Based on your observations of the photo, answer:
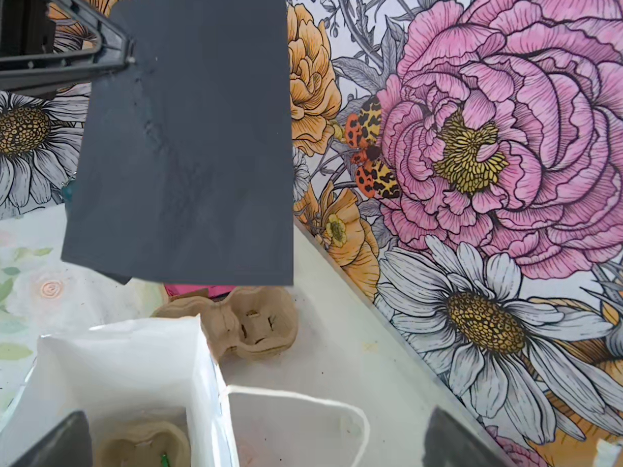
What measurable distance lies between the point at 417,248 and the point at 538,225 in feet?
0.548

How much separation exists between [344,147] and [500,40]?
26.8cm

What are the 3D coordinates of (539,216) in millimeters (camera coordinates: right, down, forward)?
(261, -19, 450)

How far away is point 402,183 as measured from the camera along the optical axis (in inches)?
22.50

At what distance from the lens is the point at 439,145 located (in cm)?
51.1

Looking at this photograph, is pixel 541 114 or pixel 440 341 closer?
pixel 541 114

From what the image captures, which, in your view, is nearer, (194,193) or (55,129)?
(194,193)

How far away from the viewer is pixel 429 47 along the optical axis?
0.483 metres

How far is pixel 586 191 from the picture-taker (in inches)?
16.28

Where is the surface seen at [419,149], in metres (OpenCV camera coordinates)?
(0.153, -0.115, 0.534)

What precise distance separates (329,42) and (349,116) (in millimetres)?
121

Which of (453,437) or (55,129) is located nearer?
(453,437)

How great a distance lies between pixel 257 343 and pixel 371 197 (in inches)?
12.18

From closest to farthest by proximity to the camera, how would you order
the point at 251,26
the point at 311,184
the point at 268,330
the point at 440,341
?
the point at 251,26
the point at 268,330
the point at 440,341
the point at 311,184

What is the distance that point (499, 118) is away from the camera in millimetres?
451

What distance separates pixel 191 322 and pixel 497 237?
1.349 feet

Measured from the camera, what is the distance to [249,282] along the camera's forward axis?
184 millimetres

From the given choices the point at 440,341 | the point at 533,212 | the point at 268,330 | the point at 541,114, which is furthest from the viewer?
the point at 440,341

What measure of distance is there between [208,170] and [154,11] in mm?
84

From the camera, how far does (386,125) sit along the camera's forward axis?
1.844ft

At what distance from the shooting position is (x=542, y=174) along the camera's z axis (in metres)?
0.436

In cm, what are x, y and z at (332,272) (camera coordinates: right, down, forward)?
(3.4, 7.3, 68.9)

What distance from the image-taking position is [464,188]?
0.504m
